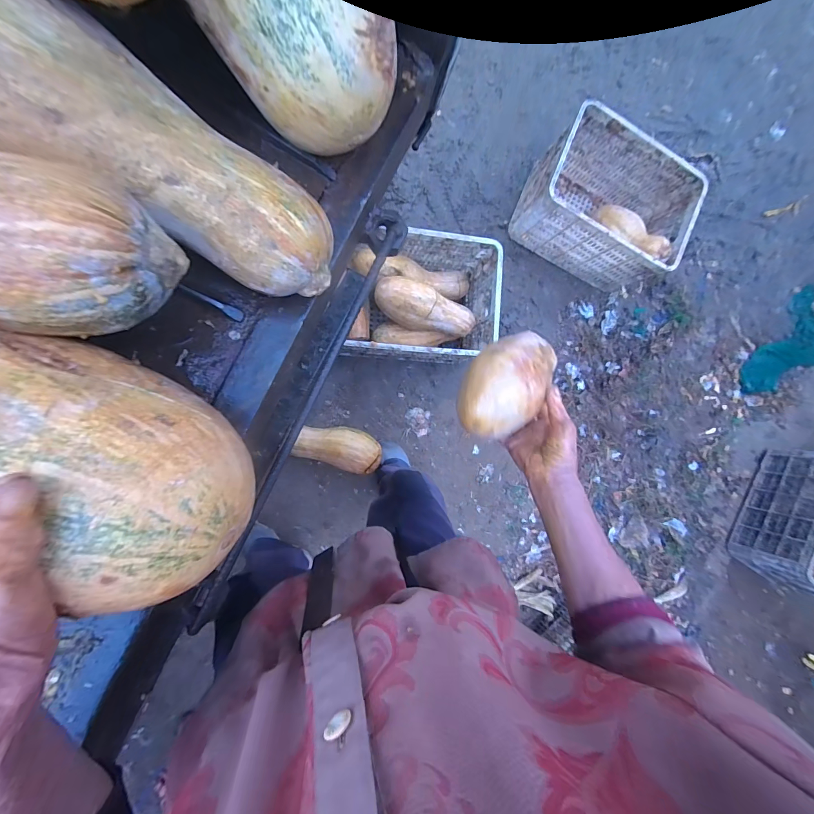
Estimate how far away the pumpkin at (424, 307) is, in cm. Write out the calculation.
Edges: (374, 290), (474, 326)
Physical span ≈ 33.2 cm
Apparent span = √((474 − 374)² + (326 − 290)²) = 106 px
Focal length ≈ 360 px
Depth = focal length × physical span ÷ apparent span = 360 × 33.2 ÷ 106 = 112.8 cm
